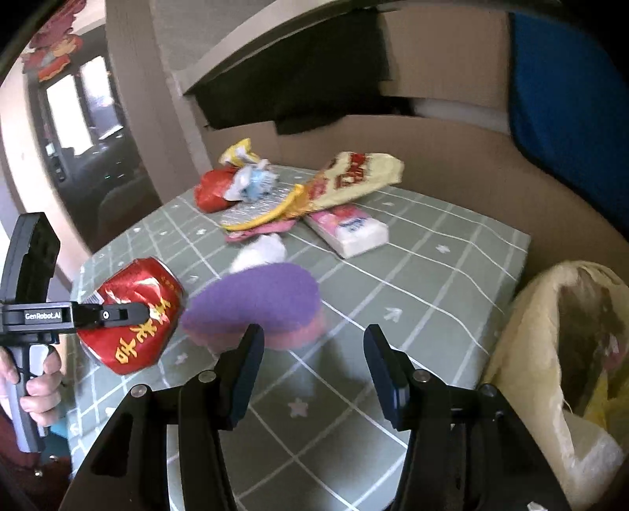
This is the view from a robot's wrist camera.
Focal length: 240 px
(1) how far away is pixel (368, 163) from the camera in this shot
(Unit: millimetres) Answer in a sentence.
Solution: The camera sees pixel (368, 163) at a depth of 250 mm.
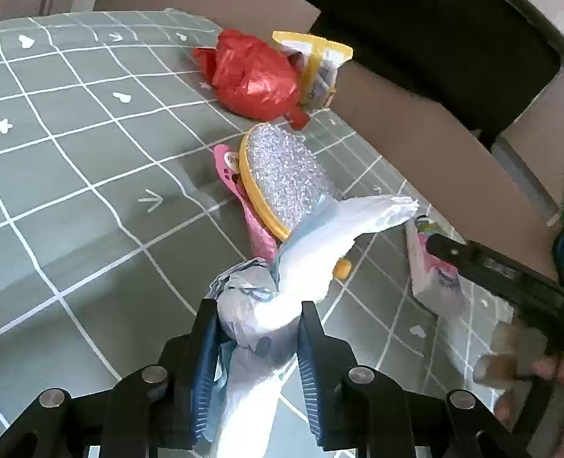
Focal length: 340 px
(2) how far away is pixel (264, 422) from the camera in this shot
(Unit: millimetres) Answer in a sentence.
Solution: The camera sees pixel (264, 422) at a depth of 105 mm.
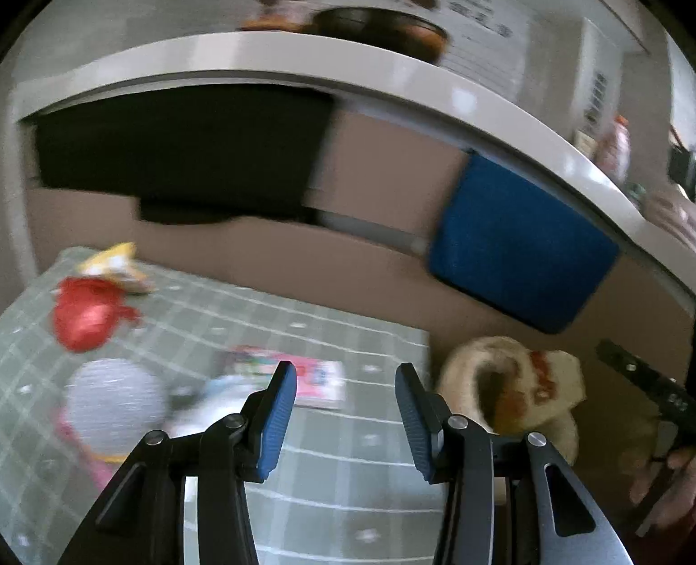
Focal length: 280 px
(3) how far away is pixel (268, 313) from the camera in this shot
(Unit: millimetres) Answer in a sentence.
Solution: The camera sees pixel (268, 313) at a depth of 356 mm.
